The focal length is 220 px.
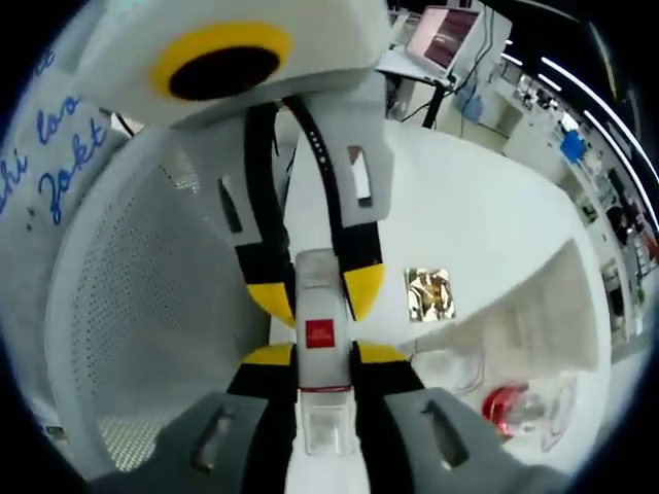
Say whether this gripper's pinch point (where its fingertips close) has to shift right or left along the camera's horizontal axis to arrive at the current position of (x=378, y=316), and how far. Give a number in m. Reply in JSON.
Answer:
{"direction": "right", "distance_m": 0.042}

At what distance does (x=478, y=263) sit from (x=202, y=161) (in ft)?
1.082

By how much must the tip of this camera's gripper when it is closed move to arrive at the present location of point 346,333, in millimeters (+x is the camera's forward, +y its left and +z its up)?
(-20, 1, 9)

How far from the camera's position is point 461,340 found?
0.358 ft

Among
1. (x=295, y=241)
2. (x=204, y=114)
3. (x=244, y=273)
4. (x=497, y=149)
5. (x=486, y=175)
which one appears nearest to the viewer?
(x=204, y=114)

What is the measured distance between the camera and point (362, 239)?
3.77 inches

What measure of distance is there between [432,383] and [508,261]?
0.297 metres

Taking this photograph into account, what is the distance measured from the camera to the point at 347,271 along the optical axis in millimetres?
103

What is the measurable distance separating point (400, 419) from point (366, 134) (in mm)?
97

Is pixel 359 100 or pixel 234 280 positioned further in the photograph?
pixel 234 280

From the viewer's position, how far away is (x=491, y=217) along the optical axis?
0.309 metres

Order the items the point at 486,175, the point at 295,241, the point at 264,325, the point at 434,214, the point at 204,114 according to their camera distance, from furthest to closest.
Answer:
the point at 486,175 → the point at 434,214 → the point at 295,241 → the point at 264,325 → the point at 204,114

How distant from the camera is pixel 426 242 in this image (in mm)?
266

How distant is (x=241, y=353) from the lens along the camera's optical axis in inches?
7.34

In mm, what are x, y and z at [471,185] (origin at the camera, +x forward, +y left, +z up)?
(345, -281, 119)

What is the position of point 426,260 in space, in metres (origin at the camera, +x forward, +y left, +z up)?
(0.252, -0.124, -0.018)

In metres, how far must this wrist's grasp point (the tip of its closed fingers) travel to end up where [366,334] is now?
0.087

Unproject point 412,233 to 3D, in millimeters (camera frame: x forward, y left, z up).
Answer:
(272, -112, 17)

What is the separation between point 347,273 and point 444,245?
0.222 meters

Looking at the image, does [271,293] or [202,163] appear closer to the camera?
[202,163]

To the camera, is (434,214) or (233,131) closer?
(233,131)

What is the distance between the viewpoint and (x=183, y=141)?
0.223 ft

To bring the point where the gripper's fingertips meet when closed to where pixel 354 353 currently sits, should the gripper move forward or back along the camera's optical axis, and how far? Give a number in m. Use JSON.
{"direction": "back", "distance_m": 0.025}

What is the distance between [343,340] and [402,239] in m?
0.190

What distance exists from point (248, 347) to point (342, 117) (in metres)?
0.210

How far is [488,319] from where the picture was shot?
0.301 feet

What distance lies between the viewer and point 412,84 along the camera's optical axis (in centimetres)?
140.2
